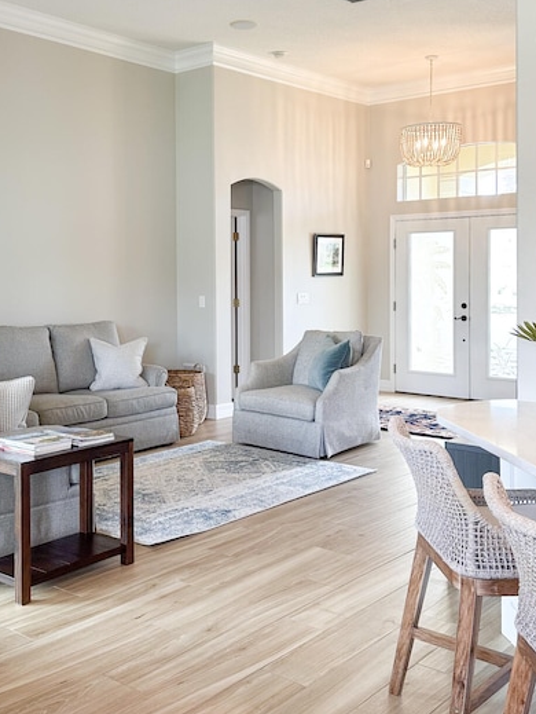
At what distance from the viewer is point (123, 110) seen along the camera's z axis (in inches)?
271

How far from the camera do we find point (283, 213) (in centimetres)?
797

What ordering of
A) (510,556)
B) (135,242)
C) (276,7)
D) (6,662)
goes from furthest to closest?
(135,242)
(276,7)
(6,662)
(510,556)

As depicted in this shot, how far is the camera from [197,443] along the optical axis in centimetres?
637

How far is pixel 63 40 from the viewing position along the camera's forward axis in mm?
6324

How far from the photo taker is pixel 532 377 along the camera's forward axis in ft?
10.8

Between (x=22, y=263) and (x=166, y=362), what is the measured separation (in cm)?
186

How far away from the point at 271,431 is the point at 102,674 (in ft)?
11.3

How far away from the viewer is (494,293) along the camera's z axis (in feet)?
26.9

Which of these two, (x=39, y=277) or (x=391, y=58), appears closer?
(x=39, y=277)

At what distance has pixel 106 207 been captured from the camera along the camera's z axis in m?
6.81

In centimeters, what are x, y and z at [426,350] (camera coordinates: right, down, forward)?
(168, -8, 879)

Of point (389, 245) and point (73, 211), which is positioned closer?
point (73, 211)

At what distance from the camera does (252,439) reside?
246 inches

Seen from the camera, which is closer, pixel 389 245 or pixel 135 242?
pixel 135 242

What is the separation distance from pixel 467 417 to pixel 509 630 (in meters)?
0.84

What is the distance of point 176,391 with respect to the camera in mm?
6623

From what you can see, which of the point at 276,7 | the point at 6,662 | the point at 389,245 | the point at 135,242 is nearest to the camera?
the point at 6,662

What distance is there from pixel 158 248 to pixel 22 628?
4.71 metres

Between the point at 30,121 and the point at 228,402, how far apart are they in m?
3.08

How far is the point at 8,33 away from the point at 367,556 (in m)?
4.63

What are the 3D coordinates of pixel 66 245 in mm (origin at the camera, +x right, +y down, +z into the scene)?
(-1655, -916, 6490)

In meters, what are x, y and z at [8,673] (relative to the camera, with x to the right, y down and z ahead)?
(-0.88, 1.07, 2.74)
